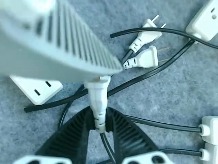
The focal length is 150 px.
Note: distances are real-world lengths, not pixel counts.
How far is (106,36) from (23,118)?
119 millimetres

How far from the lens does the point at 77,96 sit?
0.497 ft

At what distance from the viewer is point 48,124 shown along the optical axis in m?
0.15

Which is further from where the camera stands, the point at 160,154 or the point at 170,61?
the point at 170,61

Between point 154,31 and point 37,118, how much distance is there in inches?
6.07

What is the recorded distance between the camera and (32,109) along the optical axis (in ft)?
0.48

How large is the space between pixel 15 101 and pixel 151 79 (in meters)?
0.14

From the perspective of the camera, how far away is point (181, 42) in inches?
7.35

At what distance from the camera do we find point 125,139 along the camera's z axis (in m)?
0.09

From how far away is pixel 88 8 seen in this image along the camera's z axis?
0.563ft

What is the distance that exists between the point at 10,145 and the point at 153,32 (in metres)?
0.19

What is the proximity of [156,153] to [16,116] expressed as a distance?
0.439ft

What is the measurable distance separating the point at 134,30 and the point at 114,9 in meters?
0.04

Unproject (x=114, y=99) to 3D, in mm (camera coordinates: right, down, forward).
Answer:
(2, 19, 165)

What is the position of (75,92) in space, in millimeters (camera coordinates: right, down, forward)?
(-38, 11, 157)

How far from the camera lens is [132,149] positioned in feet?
0.28

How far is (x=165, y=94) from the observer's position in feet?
0.57

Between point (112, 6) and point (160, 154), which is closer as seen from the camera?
point (160, 154)

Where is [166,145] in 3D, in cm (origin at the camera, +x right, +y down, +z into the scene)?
(6.0, 7.0, 17.0)

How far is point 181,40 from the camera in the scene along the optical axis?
18.7 centimetres

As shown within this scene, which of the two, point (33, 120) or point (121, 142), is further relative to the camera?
point (33, 120)
